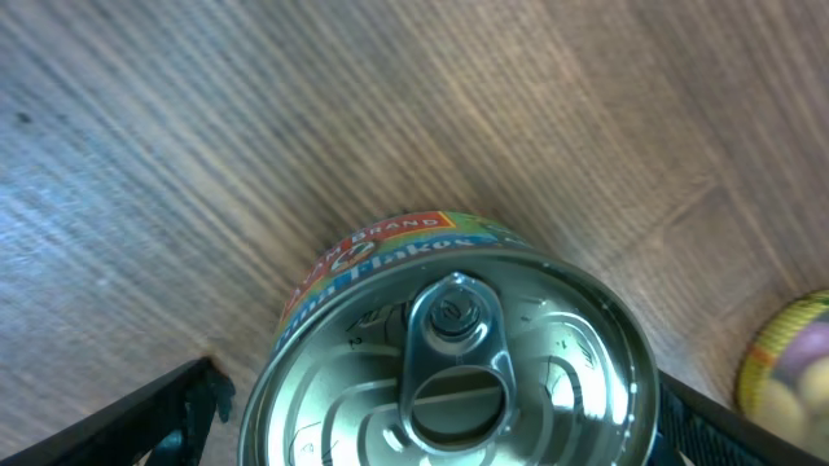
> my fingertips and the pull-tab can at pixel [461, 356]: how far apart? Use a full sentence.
The gap from the gripper tips to the pull-tab can at pixel [461, 356] is around 26 mm.
